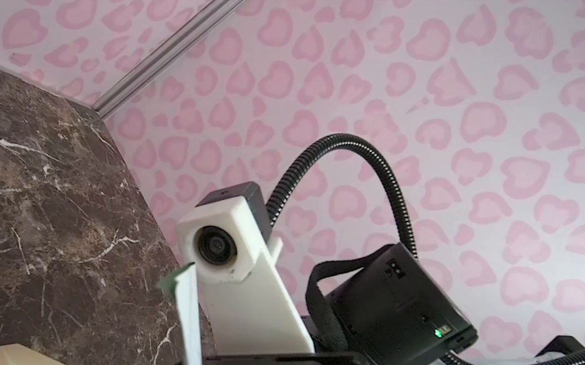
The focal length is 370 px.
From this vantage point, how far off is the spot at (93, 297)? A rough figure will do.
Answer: 16 in
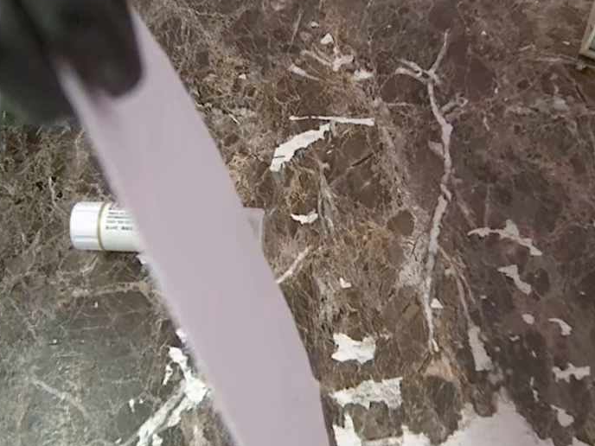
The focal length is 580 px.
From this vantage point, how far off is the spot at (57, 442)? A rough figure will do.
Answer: 11 in
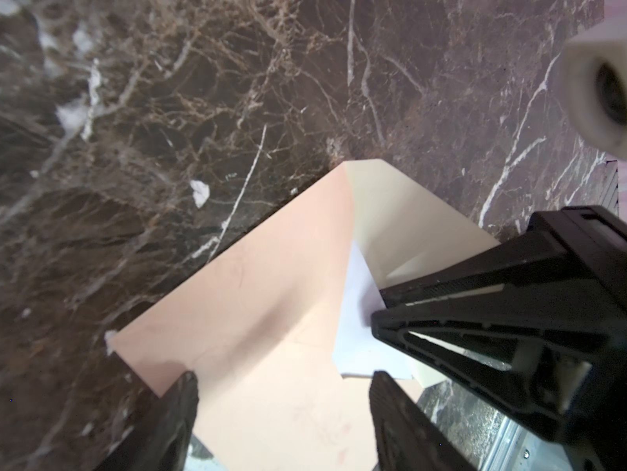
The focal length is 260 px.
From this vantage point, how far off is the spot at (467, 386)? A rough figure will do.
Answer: 5 in
